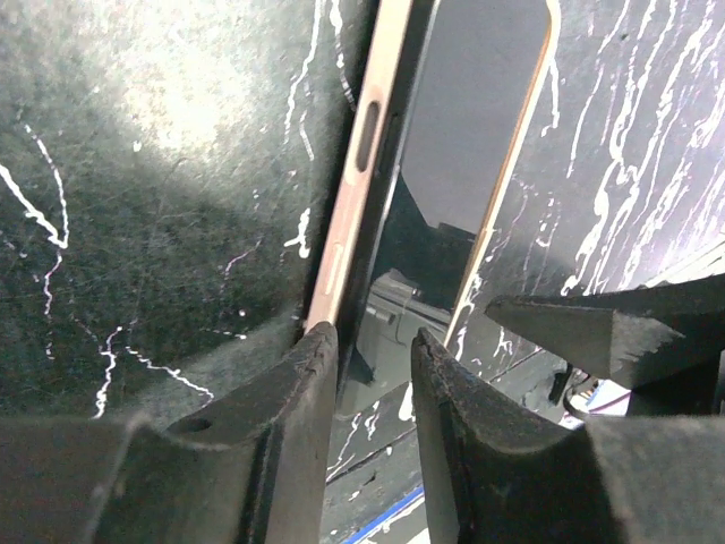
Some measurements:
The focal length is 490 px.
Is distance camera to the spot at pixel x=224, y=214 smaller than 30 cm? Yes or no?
yes
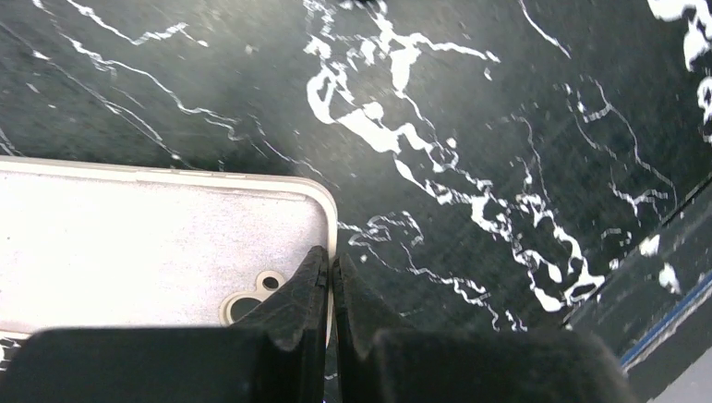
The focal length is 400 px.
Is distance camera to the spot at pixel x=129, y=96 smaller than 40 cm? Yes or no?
yes
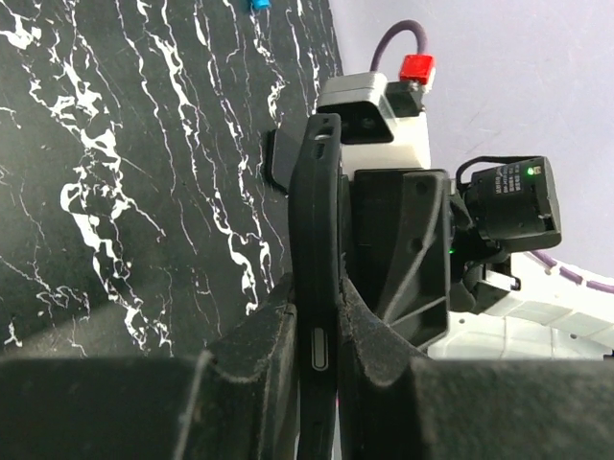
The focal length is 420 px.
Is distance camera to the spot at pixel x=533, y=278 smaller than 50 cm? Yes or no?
yes
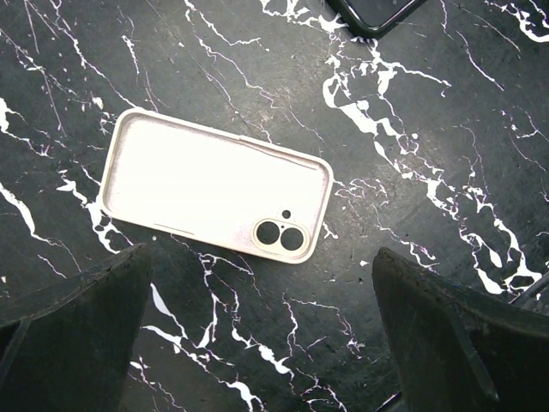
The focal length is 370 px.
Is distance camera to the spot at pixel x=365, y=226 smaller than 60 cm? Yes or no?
yes
